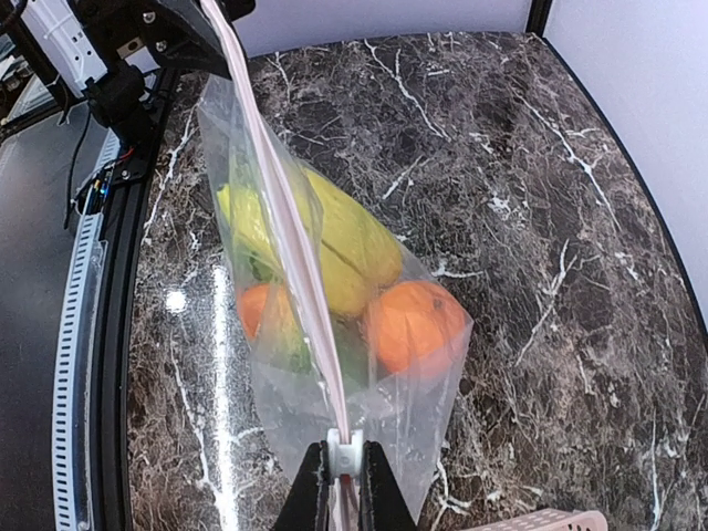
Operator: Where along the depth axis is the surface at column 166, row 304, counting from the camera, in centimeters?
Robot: Estimated at 41.2 centimeters.
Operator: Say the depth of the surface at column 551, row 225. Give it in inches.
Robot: Somewhere near 16.1 inches.
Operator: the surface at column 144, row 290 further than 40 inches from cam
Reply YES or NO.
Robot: NO
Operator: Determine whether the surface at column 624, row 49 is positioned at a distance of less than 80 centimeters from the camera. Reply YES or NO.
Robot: YES
